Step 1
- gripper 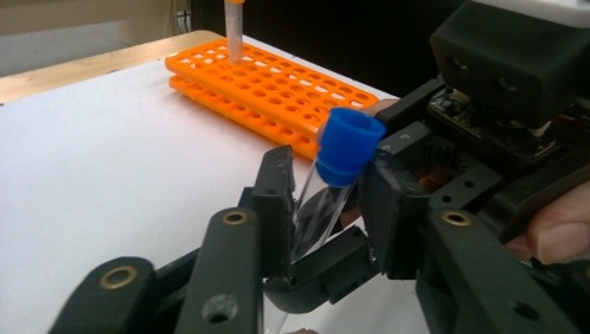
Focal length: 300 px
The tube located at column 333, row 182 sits 104 mm from the camera.
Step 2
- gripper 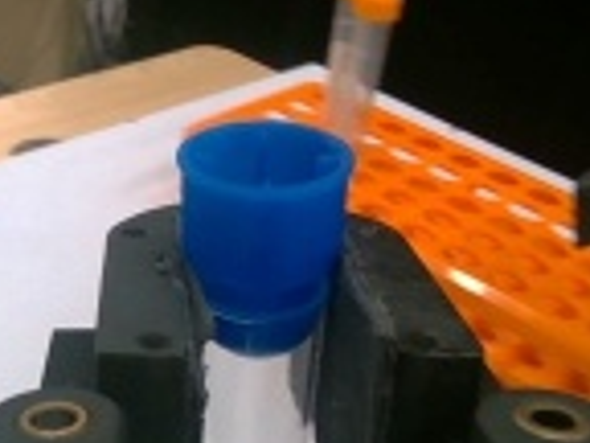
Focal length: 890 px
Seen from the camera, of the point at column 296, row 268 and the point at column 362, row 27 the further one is the point at column 362, row 27.
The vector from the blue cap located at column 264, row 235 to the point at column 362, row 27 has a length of 360 mm.
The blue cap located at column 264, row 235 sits 92 mm from the camera.
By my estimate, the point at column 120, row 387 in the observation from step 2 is 78 mm from the camera.
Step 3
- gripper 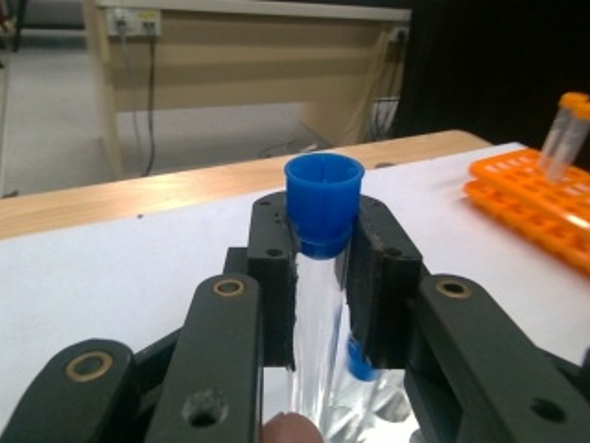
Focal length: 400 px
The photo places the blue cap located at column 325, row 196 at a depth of 92 mm.
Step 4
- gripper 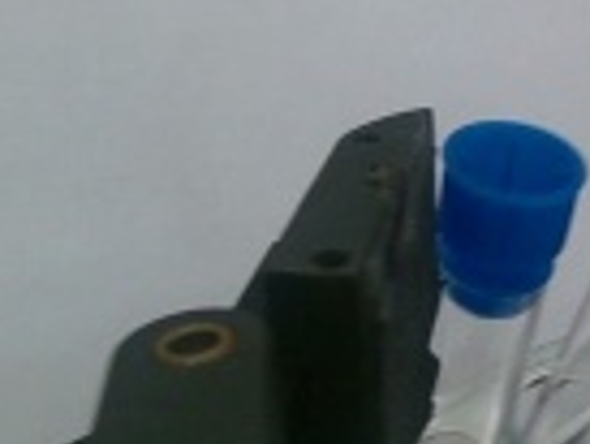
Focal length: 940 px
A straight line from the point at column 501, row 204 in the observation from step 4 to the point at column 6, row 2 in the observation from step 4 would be 274 mm long.
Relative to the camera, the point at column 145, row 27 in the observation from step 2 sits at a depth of 1543 mm.
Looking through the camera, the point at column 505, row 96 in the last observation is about 316 mm away.
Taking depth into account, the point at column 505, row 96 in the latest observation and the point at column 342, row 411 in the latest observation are 254 mm apart.
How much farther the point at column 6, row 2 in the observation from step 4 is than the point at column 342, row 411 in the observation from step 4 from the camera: 251 mm.
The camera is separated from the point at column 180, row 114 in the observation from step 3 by 2285 mm.
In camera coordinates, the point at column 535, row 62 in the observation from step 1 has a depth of 94 mm.
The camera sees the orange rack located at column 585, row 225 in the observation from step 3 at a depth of 374 mm.
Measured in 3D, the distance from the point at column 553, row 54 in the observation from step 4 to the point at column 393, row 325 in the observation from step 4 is 280 mm.
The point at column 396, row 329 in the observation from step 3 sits 85 mm from the camera.
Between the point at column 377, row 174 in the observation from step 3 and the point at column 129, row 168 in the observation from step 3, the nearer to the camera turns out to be the point at column 377, row 174 in the observation from step 3.
